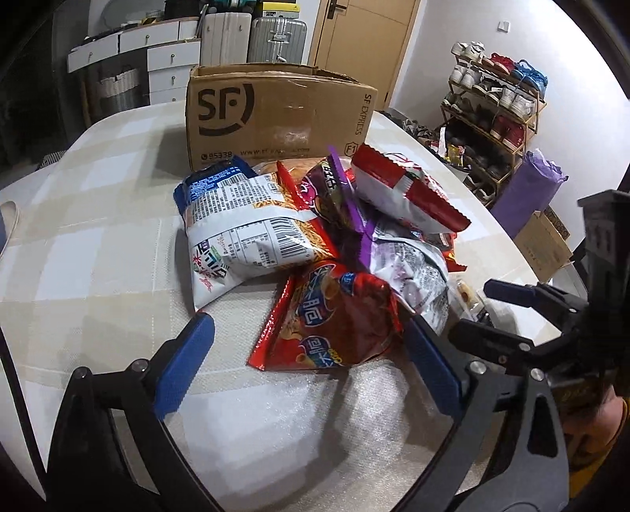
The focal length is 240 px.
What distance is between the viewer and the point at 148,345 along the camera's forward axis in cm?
13.5

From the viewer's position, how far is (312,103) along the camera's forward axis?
0.244 metres

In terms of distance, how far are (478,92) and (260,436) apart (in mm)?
3039

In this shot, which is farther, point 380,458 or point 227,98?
point 227,98

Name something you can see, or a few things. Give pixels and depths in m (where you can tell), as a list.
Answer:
- checked counter [99,244]
- shiny red bag [335,319]: 0.133 m
- open cardboard box [276,114]: 0.239 m
- shoe rack [496,118]: 1.650 m
- purple-edged bag [351,205]

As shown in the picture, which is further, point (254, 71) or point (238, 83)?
point (254, 71)

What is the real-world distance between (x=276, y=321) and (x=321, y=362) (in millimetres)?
42

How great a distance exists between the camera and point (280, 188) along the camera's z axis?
197mm

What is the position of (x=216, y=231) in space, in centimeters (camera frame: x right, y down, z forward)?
(-6.5, -1.7, 15.5)

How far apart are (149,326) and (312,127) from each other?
0.901 feet

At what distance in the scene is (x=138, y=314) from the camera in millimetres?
147

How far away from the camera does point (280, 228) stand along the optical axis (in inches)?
6.39

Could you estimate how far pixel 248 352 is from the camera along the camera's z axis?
0.494 ft

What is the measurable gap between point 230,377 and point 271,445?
0.052 m

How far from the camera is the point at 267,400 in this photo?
133 millimetres

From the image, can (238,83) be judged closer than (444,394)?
No

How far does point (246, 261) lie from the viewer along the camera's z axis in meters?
0.156

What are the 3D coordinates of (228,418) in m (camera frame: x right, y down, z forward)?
(-0.052, 0.101, 0.120)
